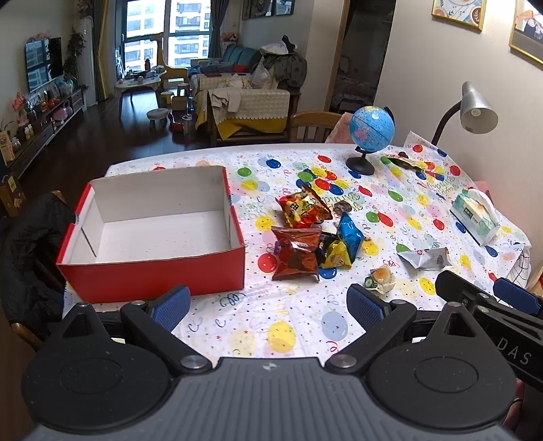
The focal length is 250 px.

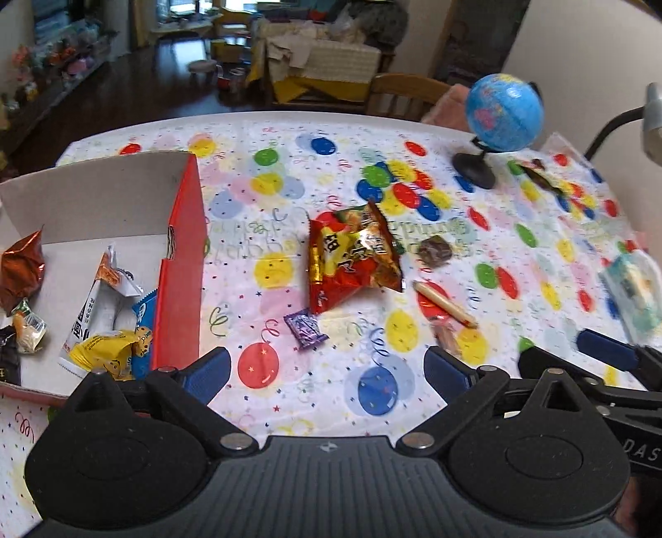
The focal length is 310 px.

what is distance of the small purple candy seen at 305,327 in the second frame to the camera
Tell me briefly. 10.8 inches from the camera.
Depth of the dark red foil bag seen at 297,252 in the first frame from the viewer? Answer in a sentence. It's roughly 15.8 inches from the lens.
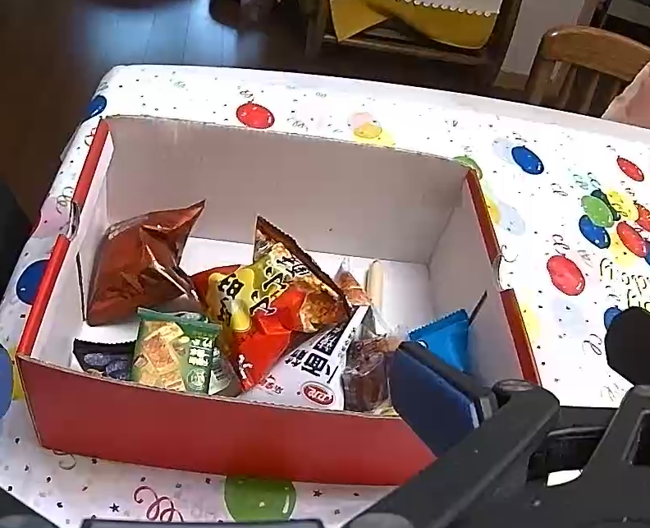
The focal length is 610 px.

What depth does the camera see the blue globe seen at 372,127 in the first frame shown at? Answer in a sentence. The blue globe seen at 372,127 in the first frame shown sits about 24.3 inches away.
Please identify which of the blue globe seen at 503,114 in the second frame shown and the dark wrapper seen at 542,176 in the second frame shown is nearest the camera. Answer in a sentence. That would be the blue globe.
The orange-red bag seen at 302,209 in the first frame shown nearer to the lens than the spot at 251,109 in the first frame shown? Yes
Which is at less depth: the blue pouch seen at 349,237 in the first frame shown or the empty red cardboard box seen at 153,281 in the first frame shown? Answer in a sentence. That would be the empty red cardboard box.
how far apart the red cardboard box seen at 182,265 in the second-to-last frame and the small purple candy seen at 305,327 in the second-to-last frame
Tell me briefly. Close to 4.7 inches.
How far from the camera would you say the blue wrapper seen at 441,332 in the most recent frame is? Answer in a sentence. The depth is 16.5 inches.
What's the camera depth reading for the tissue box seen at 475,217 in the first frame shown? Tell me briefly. Maybe 21.7 inches.
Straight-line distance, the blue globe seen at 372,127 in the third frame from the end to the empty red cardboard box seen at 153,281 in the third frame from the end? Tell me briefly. roughly 25.0 inches
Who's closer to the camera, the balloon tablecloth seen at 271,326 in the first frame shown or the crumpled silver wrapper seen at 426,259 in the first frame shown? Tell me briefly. Should be the balloon tablecloth.
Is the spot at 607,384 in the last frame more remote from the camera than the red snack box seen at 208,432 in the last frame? Yes
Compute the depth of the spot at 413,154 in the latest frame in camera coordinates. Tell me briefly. 17.6 inches or so.
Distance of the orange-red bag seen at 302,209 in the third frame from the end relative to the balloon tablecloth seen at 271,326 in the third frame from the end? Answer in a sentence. I get 9.2 inches.
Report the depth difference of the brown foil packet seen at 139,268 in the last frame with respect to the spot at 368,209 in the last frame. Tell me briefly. Estimated -3.6 inches.
